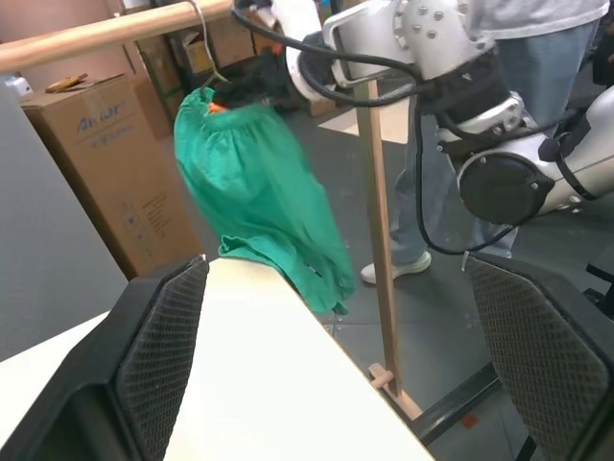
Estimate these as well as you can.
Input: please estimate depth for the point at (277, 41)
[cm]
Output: Close to 29.3 centimeters.
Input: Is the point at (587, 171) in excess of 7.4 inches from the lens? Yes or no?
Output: yes
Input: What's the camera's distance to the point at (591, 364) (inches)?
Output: Estimated at 2.4 inches.
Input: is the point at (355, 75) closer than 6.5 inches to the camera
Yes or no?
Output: no
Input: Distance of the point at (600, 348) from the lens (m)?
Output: The camera is 0.061 meters from the point at (600, 348).
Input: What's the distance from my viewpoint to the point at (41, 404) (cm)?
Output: Approximately 5.6 centimeters.
